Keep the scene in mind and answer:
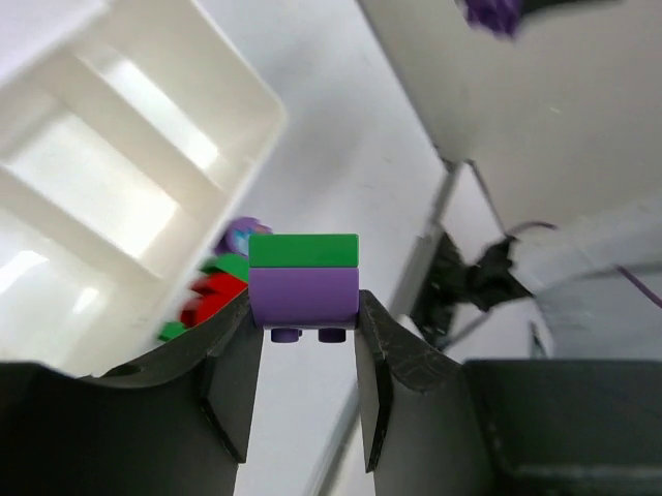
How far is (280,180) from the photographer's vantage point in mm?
454

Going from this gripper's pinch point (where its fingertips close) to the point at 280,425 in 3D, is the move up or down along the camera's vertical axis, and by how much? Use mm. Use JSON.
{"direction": "down", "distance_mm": 158}

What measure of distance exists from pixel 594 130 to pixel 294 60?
532 millimetres

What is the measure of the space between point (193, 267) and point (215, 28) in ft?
0.600

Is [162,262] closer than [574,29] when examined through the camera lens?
Yes

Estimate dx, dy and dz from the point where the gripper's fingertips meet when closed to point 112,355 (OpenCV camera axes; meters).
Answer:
(-0.121, 0.045, 0.091)

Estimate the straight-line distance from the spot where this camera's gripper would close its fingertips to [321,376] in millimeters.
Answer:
331

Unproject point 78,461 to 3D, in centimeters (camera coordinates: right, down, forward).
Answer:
(-2.7, 2.3, 4.4)

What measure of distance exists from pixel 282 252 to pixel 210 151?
30.4 centimetres

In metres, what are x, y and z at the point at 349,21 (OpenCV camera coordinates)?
(0.038, -0.342, 0.597)

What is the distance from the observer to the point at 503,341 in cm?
84.3

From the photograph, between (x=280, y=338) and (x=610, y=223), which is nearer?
(x=280, y=338)

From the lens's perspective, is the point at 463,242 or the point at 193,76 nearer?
the point at 193,76

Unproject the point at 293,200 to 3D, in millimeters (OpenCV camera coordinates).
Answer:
(-34, -58, 463)

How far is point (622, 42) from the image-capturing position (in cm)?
58.8

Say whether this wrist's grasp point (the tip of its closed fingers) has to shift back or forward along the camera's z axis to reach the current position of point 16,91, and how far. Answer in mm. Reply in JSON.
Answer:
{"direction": "forward", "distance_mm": 82}

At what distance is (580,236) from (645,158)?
13.54 inches

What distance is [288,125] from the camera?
0.474m

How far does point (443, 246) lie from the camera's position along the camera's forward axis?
0.688m

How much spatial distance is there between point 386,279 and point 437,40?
1.425 ft

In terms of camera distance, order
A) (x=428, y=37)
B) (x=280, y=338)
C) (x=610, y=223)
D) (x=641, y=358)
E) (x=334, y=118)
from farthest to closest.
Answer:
(x=641, y=358)
(x=428, y=37)
(x=334, y=118)
(x=610, y=223)
(x=280, y=338)

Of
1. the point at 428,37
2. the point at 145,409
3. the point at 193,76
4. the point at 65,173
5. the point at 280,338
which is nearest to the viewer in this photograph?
the point at 145,409

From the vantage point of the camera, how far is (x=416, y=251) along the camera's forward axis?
64.3cm

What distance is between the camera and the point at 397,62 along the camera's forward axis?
0.749m

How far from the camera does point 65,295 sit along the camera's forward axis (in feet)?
0.932

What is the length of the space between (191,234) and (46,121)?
0.132 m

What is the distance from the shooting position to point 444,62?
71.5 cm
